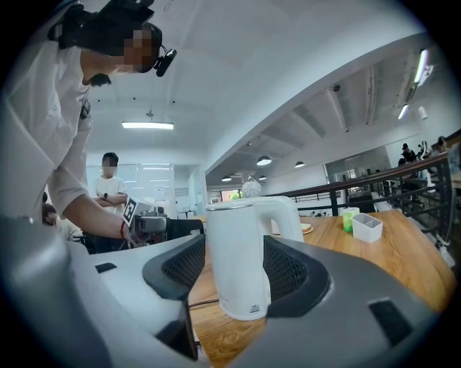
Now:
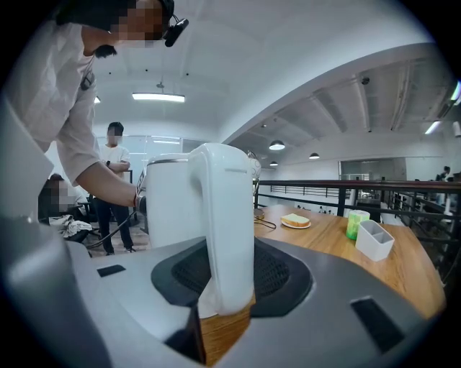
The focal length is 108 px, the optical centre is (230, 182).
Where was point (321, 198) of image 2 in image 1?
[314, 202]
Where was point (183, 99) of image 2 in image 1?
[172, 126]
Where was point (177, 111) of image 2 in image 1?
[166, 137]
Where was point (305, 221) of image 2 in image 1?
[307, 226]
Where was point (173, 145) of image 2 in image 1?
[163, 171]
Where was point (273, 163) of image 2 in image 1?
[262, 177]
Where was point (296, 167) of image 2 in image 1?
[284, 178]
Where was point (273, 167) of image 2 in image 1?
[262, 181]
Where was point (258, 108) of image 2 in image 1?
[244, 130]
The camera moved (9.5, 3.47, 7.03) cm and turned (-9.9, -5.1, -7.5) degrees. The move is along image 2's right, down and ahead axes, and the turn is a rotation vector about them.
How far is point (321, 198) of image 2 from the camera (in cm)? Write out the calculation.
Match in image 1: (314, 202)
Lens distortion: too large to triangulate
Estimated depth ≈ 509.9 cm
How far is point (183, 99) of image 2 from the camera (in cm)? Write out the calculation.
Match in image 1: (172, 126)
Lens distortion: too large to triangulate
Estimated depth ≈ 198.9 cm
